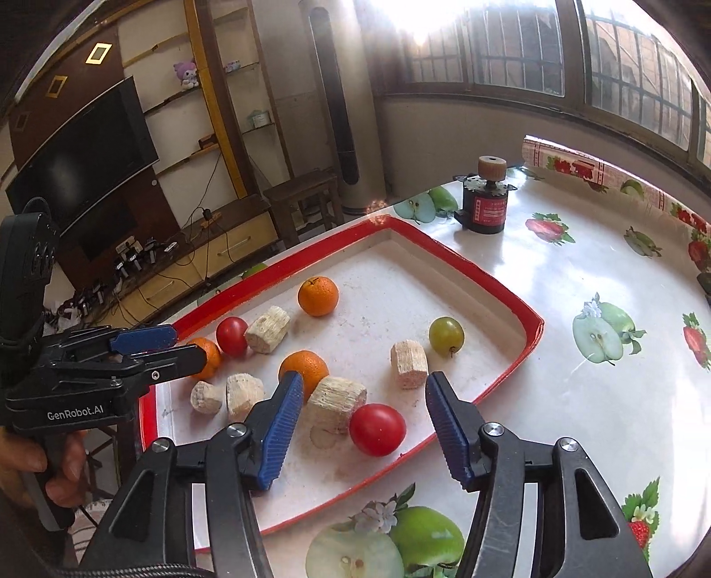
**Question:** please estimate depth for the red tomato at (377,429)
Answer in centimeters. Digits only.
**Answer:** 13.9

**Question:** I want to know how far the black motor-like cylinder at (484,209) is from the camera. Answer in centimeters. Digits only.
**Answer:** 28.2

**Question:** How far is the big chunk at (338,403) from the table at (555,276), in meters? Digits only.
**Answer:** 0.249

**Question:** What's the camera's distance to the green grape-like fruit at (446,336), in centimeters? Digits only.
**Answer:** 18.2

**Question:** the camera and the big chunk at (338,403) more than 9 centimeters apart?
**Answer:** Yep.

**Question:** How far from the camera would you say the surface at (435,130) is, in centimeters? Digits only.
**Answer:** 141.7

